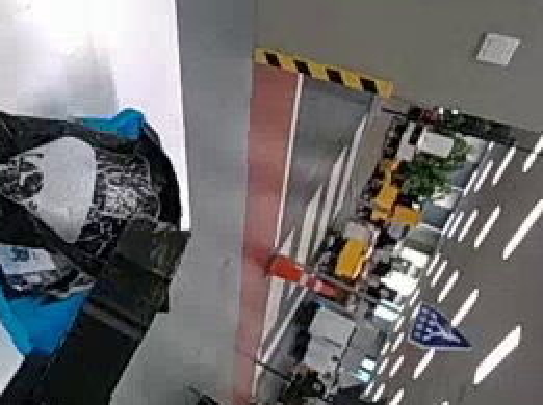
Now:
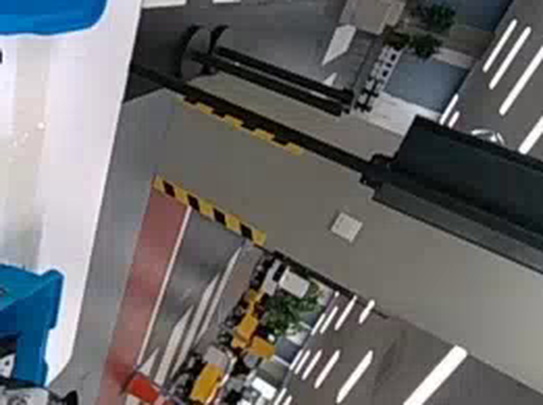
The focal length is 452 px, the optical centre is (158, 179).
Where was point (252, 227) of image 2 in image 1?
[375, 78]
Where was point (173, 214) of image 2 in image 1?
[283, 91]
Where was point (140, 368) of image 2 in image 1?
[279, 251]
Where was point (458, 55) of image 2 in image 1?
out of view
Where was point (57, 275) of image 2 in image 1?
[136, 113]
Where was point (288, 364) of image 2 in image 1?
[439, 230]
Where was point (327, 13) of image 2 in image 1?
out of view
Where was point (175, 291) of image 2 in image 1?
[301, 172]
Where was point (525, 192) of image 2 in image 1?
out of view
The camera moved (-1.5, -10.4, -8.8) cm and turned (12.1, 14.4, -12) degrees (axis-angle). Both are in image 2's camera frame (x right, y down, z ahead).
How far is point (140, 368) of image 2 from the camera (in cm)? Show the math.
Same point in image 1: (279, 251)
Lens distortion: small
With the camera's turn undone = (279, 251) rotated by (-12.1, -14.4, 12) degrees = (139, 363)
Parallax in y = 363 − 368 = -5 px, too small to triangulate
Estimated depth ≈ 511.9 cm
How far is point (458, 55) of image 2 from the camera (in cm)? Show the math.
Same point in image 1: out of view, so can't triangulate
Estimated depth ≈ 1029.1 cm
